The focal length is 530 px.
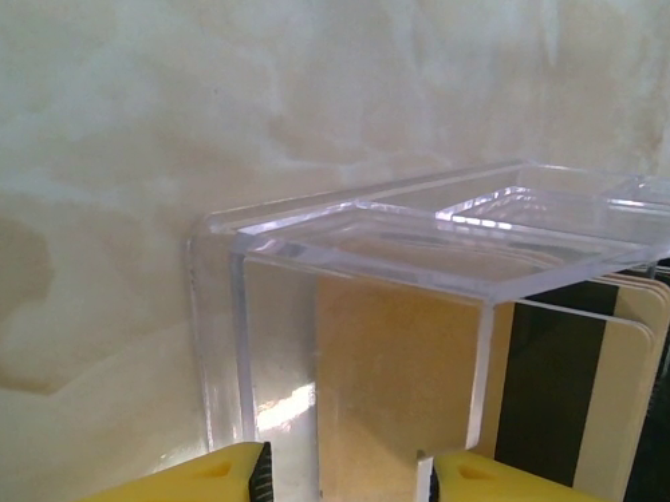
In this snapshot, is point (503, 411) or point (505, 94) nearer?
point (503, 411)

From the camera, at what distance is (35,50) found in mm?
67

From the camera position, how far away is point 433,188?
12.0 cm

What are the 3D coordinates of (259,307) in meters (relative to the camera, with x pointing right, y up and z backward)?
(-0.014, -0.011, -0.098)

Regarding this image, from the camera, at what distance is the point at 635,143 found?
182mm

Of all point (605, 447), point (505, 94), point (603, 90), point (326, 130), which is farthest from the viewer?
point (603, 90)

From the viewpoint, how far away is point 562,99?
0.145m

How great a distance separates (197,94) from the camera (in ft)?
0.267

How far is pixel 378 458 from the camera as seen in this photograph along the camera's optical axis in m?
0.097

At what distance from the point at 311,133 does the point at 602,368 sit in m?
0.061

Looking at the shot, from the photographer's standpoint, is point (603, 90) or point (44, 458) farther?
point (603, 90)

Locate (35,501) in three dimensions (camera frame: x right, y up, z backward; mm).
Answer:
(-47, -39, -80)

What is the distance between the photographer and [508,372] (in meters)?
0.082

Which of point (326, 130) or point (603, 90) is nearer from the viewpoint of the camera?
point (326, 130)

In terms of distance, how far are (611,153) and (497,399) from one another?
0.123 m

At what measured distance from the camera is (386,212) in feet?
0.358

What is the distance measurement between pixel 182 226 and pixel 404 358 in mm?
42

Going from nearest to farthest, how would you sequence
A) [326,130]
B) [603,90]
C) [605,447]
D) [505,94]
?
[605,447]
[326,130]
[505,94]
[603,90]

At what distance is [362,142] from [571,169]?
0.280 ft

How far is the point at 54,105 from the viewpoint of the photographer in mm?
70

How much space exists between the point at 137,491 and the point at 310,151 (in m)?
0.062

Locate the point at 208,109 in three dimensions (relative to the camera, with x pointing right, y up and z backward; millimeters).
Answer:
(-20, 22, -83)

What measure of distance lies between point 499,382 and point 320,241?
0.039m
